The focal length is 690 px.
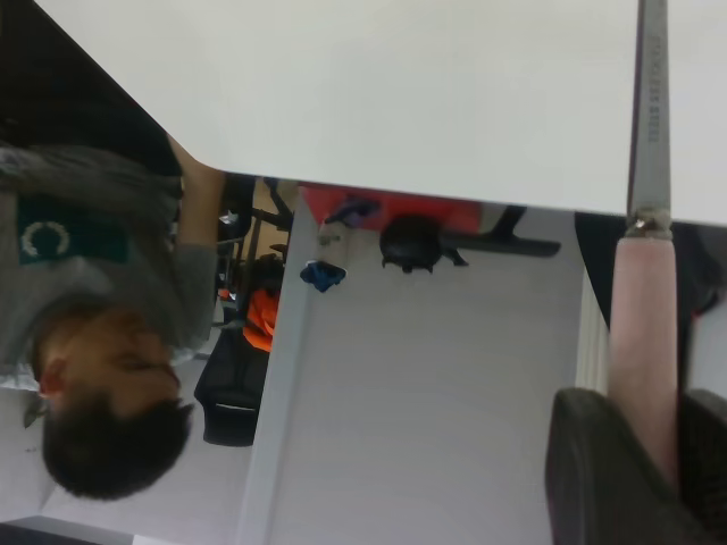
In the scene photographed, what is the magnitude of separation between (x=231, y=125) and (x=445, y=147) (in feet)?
0.580

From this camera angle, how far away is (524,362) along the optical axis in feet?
4.442

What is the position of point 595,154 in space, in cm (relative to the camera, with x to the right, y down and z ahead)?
(16.5, -9.3, 51.4)

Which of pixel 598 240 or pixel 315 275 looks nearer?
pixel 598 240

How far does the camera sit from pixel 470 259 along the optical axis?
1404 mm

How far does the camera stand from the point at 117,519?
4.103m

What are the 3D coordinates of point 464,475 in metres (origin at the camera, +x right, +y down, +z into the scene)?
(0.181, 0.380, 1.364)

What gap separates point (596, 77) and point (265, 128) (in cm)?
26.7

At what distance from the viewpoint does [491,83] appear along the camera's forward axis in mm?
437

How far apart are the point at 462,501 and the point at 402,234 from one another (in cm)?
53.5

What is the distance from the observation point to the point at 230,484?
12.505 feet

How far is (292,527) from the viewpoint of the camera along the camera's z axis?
145.0 centimetres

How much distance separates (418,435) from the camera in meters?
1.394

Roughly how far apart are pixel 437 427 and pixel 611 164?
0.942 metres

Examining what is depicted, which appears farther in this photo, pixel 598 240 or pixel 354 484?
pixel 354 484

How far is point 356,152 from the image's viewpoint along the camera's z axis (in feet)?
1.914

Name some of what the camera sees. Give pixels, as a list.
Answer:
- person (108, 341)

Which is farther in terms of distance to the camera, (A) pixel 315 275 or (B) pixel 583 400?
(A) pixel 315 275
